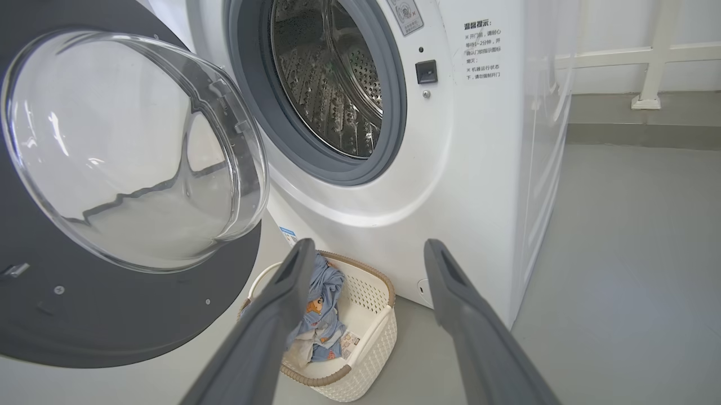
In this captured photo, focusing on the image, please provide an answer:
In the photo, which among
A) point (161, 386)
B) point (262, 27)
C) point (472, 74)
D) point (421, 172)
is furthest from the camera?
point (161, 386)

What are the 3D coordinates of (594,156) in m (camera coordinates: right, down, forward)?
(0.689, -0.134, 0.796)

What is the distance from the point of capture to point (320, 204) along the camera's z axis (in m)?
0.571

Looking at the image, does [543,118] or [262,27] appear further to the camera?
[262,27]

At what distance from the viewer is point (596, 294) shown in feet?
1.623

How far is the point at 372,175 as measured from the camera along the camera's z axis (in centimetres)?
43.3

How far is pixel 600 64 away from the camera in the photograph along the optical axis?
31.06 inches

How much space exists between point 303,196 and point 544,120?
1.425 ft

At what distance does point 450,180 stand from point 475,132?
0.229 ft

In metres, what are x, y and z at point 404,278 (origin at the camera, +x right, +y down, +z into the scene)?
(0.086, 0.150, 0.538)

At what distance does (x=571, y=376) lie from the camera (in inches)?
16.04

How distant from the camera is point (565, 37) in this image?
0.366 m

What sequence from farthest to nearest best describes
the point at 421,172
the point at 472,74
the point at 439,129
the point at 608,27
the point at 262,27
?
the point at 608,27 > the point at 262,27 > the point at 421,172 > the point at 439,129 > the point at 472,74

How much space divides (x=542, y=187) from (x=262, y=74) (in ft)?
1.657

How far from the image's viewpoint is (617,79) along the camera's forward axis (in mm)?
834

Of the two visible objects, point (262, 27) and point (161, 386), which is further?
point (161, 386)

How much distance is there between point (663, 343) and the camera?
39.9 centimetres

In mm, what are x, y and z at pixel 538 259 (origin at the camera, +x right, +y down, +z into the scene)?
(384, 124, 592)

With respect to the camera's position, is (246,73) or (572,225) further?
(572,225)

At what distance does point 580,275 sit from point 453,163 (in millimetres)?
438

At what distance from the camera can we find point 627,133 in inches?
29.98

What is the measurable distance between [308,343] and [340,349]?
0.065 meters

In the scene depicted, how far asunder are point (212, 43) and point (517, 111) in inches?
18.57
